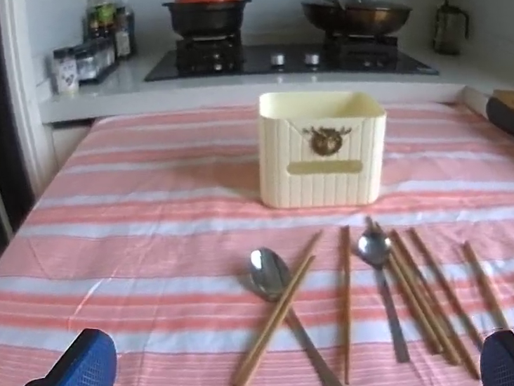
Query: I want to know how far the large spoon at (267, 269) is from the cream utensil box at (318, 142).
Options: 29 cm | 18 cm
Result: 18 cm
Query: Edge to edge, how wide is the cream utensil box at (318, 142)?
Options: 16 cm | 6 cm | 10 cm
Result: 16 cm
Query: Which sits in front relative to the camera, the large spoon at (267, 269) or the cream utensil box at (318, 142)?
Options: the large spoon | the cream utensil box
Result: the large spoon
